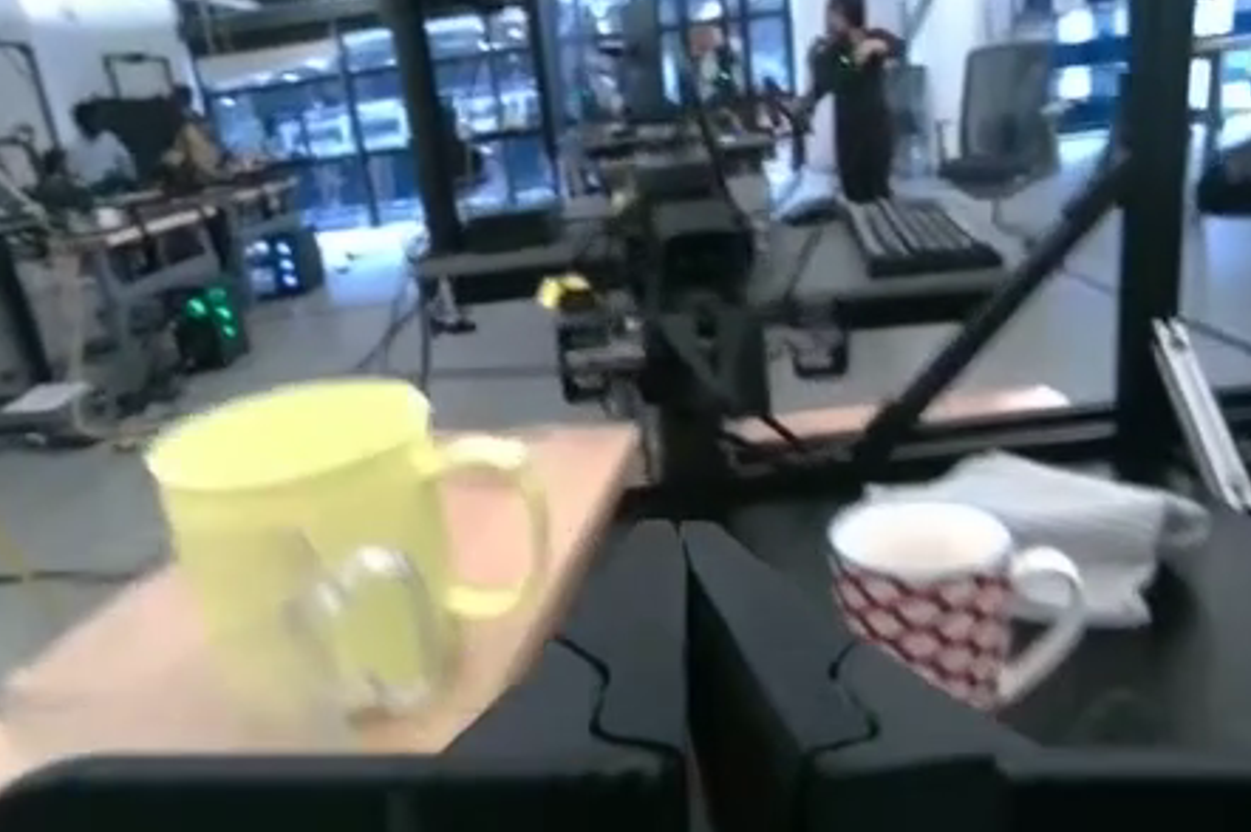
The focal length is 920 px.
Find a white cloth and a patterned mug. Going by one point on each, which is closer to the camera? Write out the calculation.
White cloth: at (1119, 527), depth ~ 53.7 cm
Patterned mug: at (932, 567), depth ~ 41.2 cm
Compare the depths: 41.2 < 53.7
Answer: patterned mug
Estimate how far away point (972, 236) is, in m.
1.17
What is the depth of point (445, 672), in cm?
30.7
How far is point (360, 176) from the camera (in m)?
5.32
